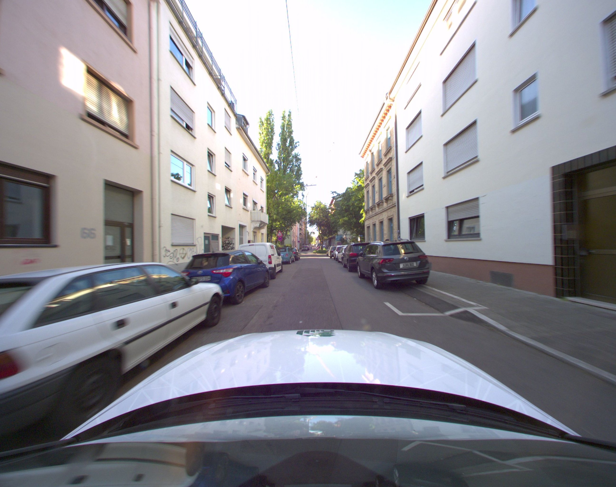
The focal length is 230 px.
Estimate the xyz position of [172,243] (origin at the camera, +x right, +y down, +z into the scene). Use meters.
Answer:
(-6.12, 0.06, 10.12)

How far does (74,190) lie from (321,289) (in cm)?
741

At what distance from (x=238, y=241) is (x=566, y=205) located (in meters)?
18.0

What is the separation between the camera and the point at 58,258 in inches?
218

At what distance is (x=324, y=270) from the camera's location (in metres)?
14.1

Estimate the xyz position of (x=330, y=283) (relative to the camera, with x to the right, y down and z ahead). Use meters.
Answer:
(0.73, 1.65, 9.39)

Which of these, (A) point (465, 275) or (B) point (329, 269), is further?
(B) point (329, 269)

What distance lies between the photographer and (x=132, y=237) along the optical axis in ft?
27.0

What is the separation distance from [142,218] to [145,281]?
21.9 ft

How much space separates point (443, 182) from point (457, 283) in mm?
4557

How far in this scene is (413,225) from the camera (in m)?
14.0

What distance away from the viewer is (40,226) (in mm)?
5556

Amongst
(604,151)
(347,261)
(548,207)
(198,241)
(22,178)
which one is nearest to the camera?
(604,151)

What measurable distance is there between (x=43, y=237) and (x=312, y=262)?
16673 mm

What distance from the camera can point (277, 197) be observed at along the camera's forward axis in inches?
1619

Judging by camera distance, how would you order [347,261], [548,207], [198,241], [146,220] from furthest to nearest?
1. [347,261]
2. [198,241]
3. [146,220]
4. [548,207]

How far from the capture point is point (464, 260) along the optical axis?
8892mm

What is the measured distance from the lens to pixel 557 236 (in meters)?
5.43

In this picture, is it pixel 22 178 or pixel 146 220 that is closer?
pixel 22 178

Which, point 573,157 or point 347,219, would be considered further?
point 347,219

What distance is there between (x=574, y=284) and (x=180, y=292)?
27.2ft

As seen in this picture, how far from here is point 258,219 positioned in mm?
22607

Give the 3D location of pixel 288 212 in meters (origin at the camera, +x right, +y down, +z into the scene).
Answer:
(-3.60, -4.43, 35.53)
